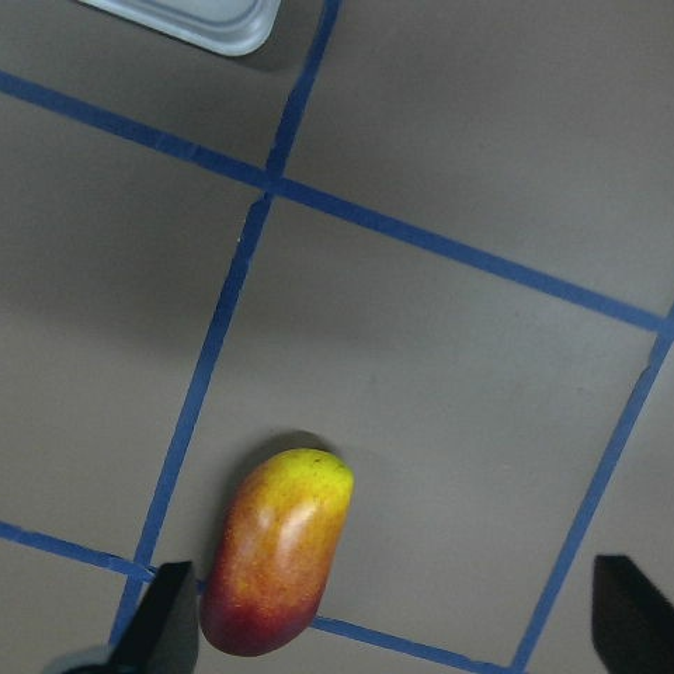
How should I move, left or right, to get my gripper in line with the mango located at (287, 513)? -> left
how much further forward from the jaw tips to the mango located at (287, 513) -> 0.156 m
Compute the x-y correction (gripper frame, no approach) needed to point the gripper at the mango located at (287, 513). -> 0.039 m to the left, 0.046 m down
